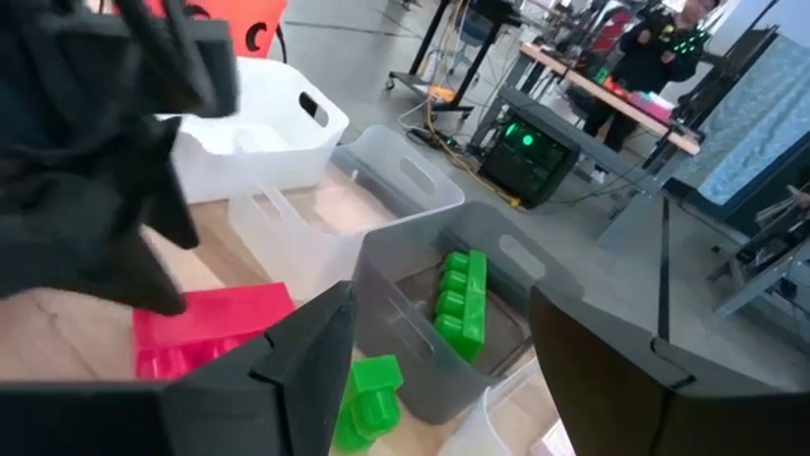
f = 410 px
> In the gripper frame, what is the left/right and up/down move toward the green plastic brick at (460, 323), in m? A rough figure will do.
Right 0.04 m and down 0.14 m.
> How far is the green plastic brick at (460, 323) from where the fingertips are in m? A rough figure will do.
Roughly 0.25 m.
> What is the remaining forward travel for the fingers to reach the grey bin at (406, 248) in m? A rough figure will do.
Roughly 0.25 m.
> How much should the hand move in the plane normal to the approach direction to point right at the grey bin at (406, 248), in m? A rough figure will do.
Left 0.01 m and down 0.10 m.
